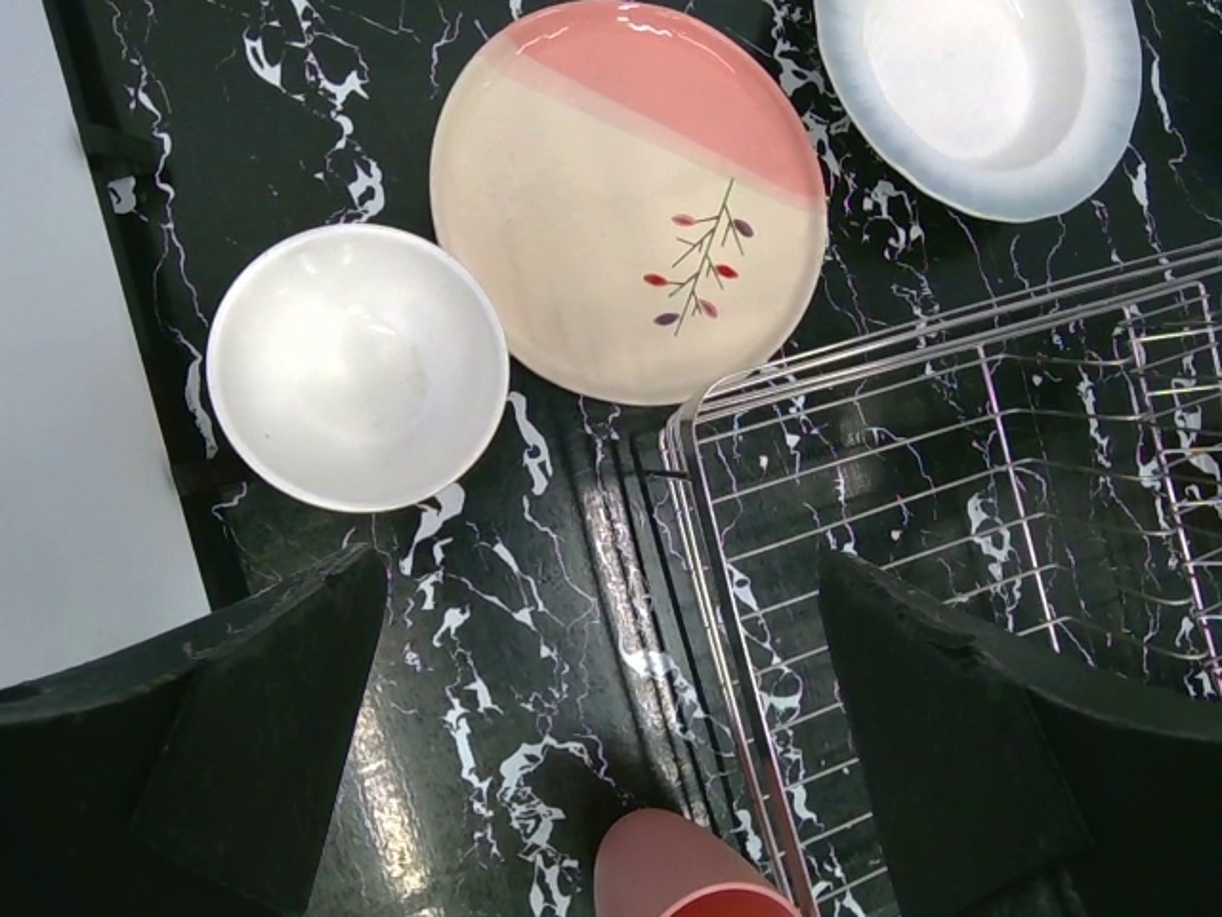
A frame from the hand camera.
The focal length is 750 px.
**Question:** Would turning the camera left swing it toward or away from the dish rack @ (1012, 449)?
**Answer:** Away from

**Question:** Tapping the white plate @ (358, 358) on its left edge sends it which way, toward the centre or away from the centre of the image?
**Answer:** Toward the centre

